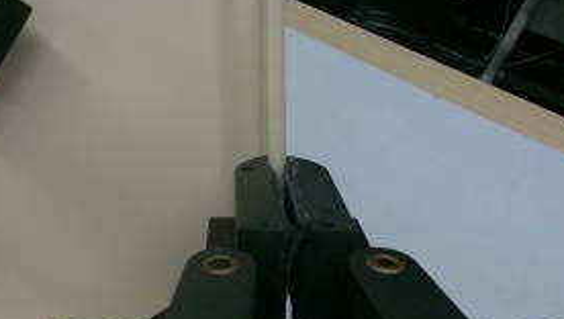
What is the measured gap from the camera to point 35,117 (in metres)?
0.10

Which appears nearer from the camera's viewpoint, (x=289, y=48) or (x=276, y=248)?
(x=276, y=248)

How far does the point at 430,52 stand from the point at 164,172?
176.2 centimetres

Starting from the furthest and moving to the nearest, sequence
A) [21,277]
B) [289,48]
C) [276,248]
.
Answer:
[289,48] > [21,277] > [276,248]

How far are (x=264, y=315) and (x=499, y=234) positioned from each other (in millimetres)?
244

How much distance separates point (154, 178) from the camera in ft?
0.36

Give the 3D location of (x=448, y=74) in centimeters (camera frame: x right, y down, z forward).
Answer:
(16.1, -8.3, 45.1)

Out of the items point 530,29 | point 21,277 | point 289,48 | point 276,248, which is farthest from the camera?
point 530,29

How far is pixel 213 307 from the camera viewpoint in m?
0.06

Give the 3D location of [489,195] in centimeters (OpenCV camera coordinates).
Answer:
(13.4, 2.4, 30.3)

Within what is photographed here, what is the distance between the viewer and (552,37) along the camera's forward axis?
58.07 inches

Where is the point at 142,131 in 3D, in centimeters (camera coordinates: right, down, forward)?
(-3.5, -0.7, 10.9)

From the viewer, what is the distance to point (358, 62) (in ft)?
1.32

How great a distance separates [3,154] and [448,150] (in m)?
0.29

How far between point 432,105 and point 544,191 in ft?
0.34

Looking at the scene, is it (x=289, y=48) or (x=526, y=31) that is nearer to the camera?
(x=289, y=48)

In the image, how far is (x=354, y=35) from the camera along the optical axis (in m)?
0.48

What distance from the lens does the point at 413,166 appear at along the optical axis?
31.3cm

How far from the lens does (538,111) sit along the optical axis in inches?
16.99

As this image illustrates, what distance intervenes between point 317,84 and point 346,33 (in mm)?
136

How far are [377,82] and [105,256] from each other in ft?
1.02

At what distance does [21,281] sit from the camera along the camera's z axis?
10.5cm

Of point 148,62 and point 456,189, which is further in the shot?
point 456,189
